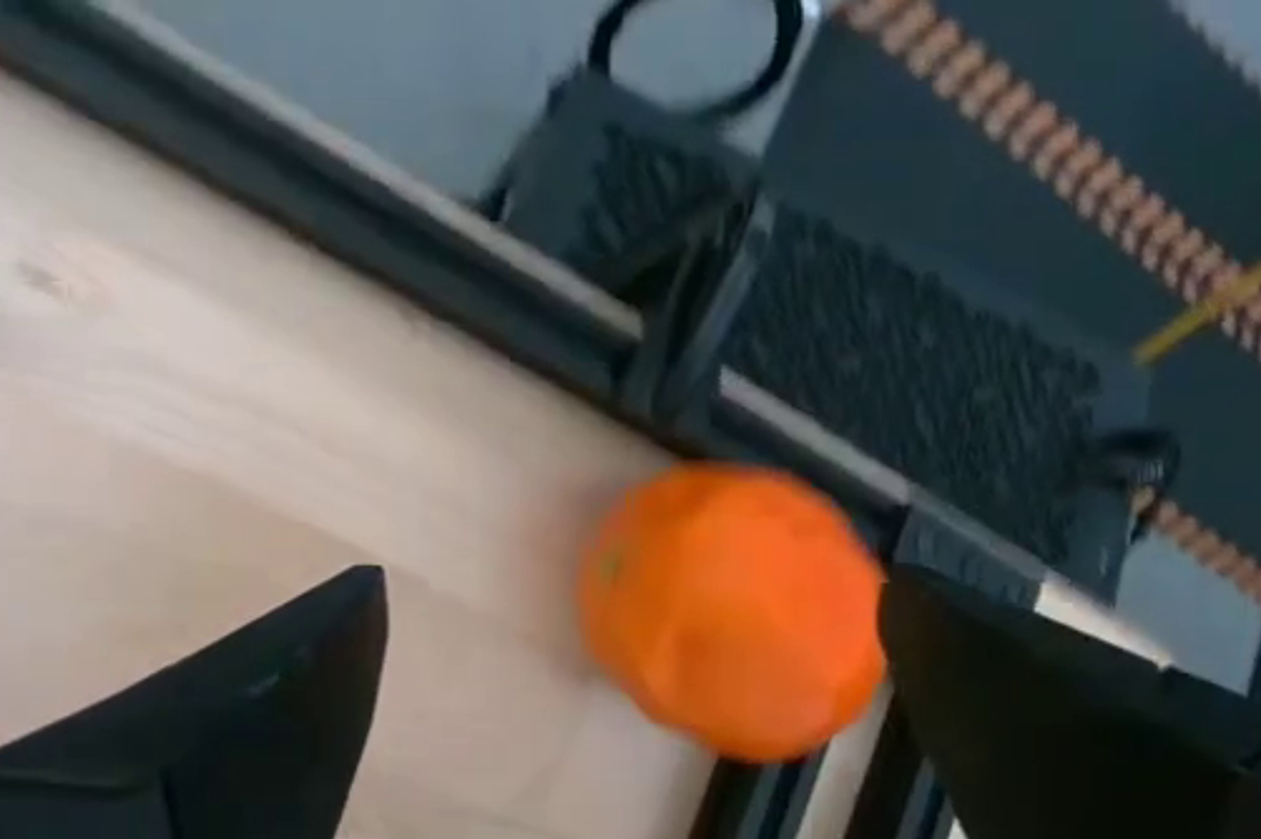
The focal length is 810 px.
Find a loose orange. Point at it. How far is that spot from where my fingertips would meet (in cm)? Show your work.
Where the fingertips would meet: pixel (630, 592), depth ≈ 10.9 cm
Loose orange: pixel (734, 611), depth ≈ 18.4 cm
Forward = object depth − fingertip depth = 18.4 − 10.9 = 7.5 cm
Right of the fingertips ≈ 3.1 cm
Down from the fingertips ≈ 1.7 cm
Straight-line distance = √(forward² + right² + down²) = √(7.5² + 3.1² + 1.7²) = 8.3 cm
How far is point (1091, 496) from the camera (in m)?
0.66
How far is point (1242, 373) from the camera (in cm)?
166.8
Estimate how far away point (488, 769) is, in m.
0.22
